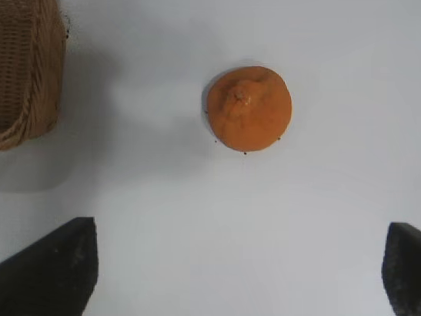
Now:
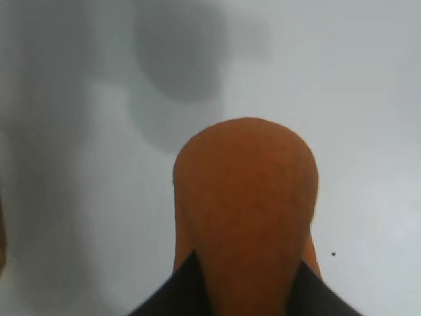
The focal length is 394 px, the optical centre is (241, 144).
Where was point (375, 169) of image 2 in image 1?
[317, 47]
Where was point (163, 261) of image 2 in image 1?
[168, 121]
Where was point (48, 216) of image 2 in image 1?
[84, 90]
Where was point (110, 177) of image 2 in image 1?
[133, 60]
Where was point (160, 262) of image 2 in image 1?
[166, 121]
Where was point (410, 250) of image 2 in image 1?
[345, 101]
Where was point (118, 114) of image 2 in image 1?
[143, 17]
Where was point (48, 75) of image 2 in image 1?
out of view
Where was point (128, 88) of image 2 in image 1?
[152, 0]
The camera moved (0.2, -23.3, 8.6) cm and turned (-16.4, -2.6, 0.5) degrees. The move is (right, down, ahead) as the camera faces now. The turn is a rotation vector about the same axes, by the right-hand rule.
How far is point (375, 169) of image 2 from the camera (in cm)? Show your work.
Match in image 1: (317, 47)
Lens distortion: small
With the camera's turn undone = (317, 47) rotated by (16.4, 2.6, -0.5) degrees = (345, -88)
Shift in y = -88 − 169 = -257 px
Pixels from centre = -88 − 144 = -232 px
Depth = (focal length × move down − pixels from centre × move ahead) / shift = (394 × (-23.3) − (-232) × 8.6) / (-257) = (-9180.2 − (-1995.2)) / (-257) = -7185 / (-257) = 28.0 cm
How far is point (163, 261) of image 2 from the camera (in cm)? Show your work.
Match in image 1: (168, 121)
Lens distortion: small
With the camera's turn undone = (168, 121) rotated by (16.4, 2.6, -0.5) degrees = (182, 4)
Shift in y = 4 − 261 = -257 px
Pixels from centre = 4 − 144 = -140 px
Depth = (focal length × move down − pixels from centre × move ahead) / shift = (394 × (-23.3) − (-140) × 8.6) / (-257) = (-9180.2 − (-1204)) / (-257) = -7976.2 / (-257) = 31.0 cm
